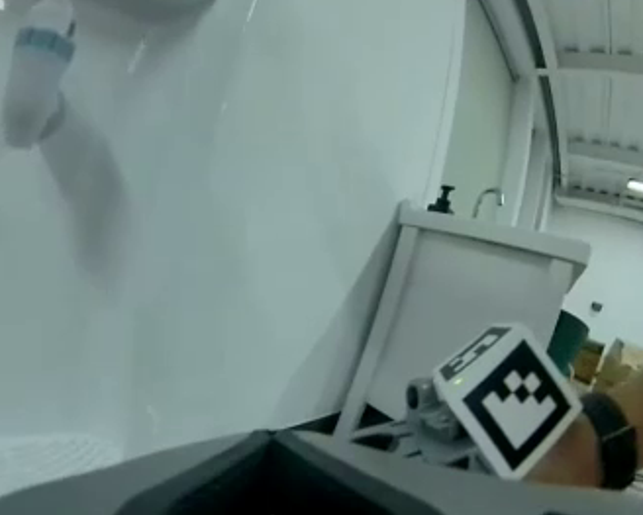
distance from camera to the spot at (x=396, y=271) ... 0.893 meters
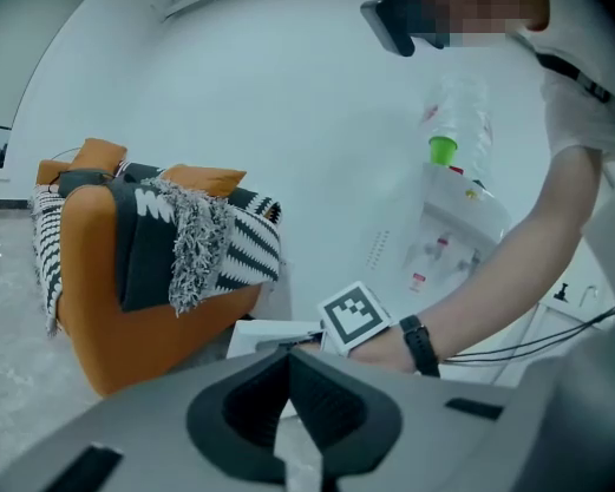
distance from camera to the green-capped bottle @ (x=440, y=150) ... 0.360 meters
